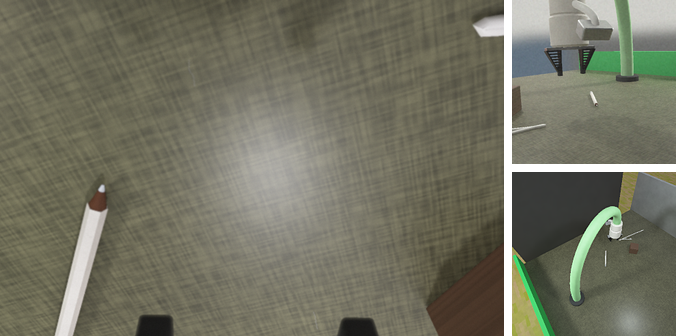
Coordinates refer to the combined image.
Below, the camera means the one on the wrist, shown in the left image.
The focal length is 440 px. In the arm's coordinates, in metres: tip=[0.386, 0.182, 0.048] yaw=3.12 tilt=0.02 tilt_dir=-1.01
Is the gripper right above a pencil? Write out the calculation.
Pencil: at (79, 274)
Spot straight below the gripper: (248, 165)
Error right in the picture ≈ -0.076 m
Error up in the picture ≈ -0.058 m
Picture right, in the arm's axes = (cos(yaw), sin(yaw)) = (cos(3.12), sin(3.12)) = (-1.000, 0.022)
Picture up, in the arm's axes = (-sin(yaw), cos(yaw)) = (-0.022, -1.000)
Move = error right * picture right + error up * picture up = -0.076 * (-1.000, 0.022) + (-0.058) * (-0.022, -1.000) = (0.077, 0.056) m
Goal = tip + move = (0.386, 0.182) + (0.077, 0.056) = (0.463, 0.238) m
Length of the move = sqrt(0.077^2 + 0.056^2) = 0.095 m
Lined up (within 0.02 m)? 0.095 >= 0.02, so no
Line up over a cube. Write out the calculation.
Cube: at (503, 308)
Spot straight below the gripper: (248, 165)
Error right in the picture ≈ 0.113 m
Error up in the picture ≈ -0.052 m
Picture right, in the arm's axes = (cos(yaw), sin(yaw)) = (cos(3.12), sin(3.12)) = (-1.000, 0.022)
Picture up, in the arm's axes = (-sin(yaw), cos(yaw)) = (-0.022, -1.000)
Move = error right * picture right + error up * picture up = 0.113 * (-1.000, 0.022) + (-0.052) * (-0.022, -1.000) = (-0.112, 0.054) m
Goal = tip + move = (0.386, 0.182) + (-0.112, 0.054) = (0.274, 0.236) m
Length of the move = sqrt((-0.112)^2 + 0.054^2) = 0.124 m
Lined up already (within 0.02 m)? 0.124 >= 0.02, so no
